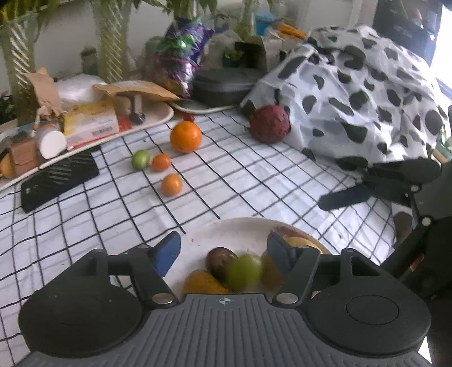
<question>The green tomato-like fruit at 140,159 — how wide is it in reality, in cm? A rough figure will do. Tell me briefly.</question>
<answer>Around 3 centimetres, I'd say.</answer>
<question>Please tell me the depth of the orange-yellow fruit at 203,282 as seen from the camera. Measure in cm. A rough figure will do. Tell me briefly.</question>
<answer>Looks like 16 centimetres.</answer>
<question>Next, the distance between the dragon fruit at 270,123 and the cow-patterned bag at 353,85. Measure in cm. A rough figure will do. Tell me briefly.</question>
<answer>They're about 33 centimetres apart.</answer>
